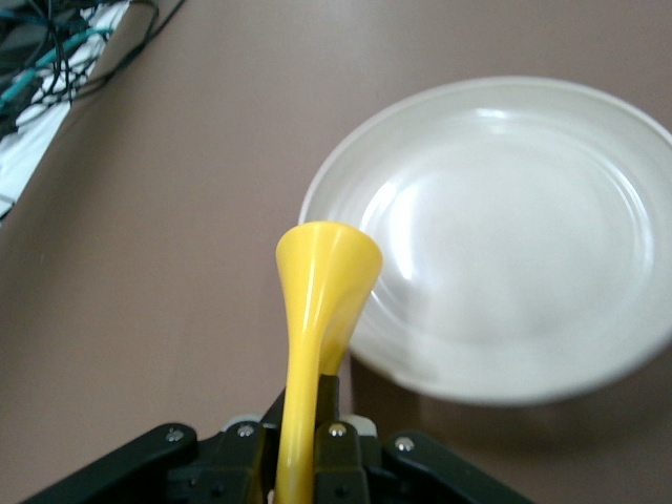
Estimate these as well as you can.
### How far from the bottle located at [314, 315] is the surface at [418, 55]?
That's roughly 273 millimetres.

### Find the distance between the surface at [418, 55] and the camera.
Approximately 327 millimetres.

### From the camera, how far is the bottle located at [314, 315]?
I'd say 136 millimetres.

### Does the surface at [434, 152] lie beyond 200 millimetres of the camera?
yes

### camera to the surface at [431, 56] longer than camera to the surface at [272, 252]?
yes

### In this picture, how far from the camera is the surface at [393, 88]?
318 millimetres or so.

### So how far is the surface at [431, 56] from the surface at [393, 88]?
~41 millimetres

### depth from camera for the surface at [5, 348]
Depth: 323 millimetres.

